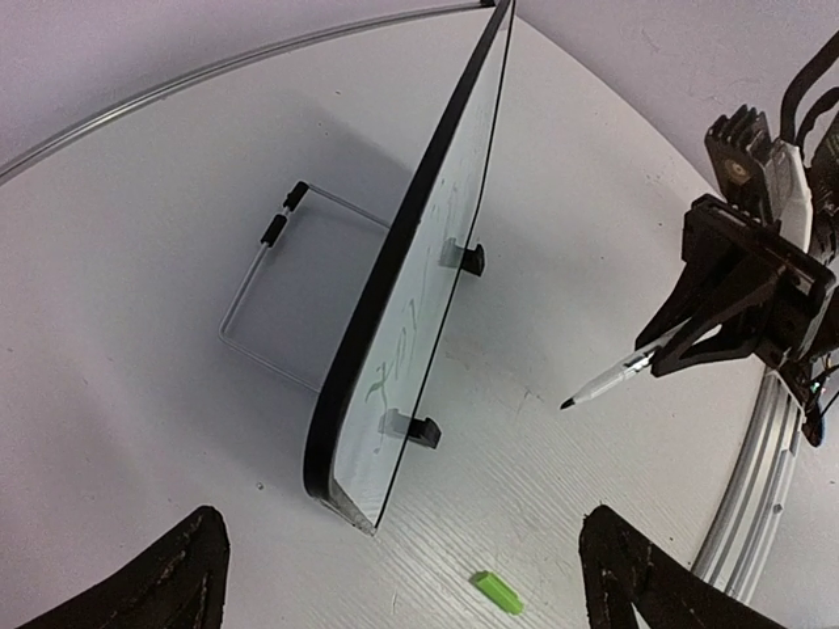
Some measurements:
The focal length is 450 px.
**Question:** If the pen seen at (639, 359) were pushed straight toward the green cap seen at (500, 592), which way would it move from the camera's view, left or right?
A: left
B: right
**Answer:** A

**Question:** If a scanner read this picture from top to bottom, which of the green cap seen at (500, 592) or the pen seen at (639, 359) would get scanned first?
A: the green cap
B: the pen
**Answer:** B

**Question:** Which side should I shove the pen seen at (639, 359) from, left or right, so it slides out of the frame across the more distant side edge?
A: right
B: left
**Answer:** A

